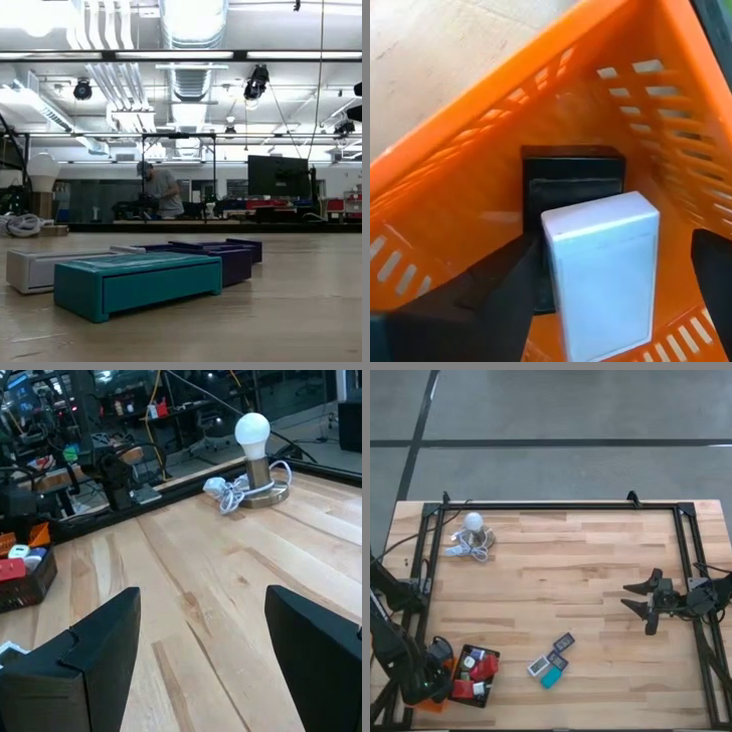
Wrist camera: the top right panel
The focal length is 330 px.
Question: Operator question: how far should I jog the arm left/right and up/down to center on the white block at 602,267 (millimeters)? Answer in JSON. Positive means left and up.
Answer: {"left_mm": 6, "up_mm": -1}

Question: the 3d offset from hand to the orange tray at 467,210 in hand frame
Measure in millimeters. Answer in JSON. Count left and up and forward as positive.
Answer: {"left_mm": 56, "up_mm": 4, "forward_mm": 14}

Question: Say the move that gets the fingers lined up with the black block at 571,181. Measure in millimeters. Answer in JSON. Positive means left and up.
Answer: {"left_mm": 16, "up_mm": 20}

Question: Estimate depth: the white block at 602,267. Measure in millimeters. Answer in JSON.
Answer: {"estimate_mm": 98}

